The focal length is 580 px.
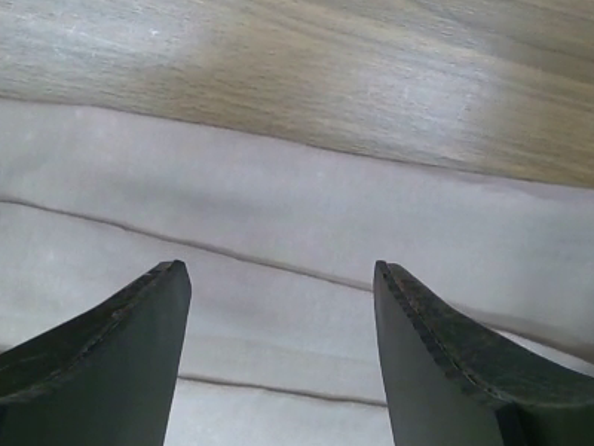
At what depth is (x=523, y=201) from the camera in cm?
22.4

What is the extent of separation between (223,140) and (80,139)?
0.157ft

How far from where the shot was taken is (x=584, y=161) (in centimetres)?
22.5

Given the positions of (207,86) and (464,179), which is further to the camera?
(464,179)

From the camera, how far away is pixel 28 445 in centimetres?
6.6

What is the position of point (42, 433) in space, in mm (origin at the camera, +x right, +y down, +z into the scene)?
(-30, 25, 69)

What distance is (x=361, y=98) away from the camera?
20.7 centimetres

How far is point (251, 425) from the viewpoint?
22.9cm

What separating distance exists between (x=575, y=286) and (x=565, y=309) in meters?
0.011

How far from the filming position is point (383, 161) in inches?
8.40

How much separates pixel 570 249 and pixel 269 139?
12.9 centimetres

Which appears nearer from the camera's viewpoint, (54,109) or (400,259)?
(54,109)

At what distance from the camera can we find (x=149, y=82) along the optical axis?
196 mm

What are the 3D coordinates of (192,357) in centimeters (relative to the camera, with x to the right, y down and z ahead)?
(-3.9, 5.1, 22.0)

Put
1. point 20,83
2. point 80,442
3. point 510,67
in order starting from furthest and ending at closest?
1. point 510,67
2. point 20,83
3. point 80,442

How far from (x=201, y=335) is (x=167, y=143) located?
72 mm

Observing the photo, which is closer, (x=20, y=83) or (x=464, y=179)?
(x=20, y=83)

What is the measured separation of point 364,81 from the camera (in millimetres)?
206

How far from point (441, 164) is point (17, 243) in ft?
0.509

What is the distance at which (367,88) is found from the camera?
0.207m

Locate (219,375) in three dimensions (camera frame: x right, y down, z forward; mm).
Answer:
(-30, 58, 223)

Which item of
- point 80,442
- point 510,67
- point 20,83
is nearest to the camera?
point 80,442

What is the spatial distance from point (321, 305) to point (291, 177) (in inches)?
1.99
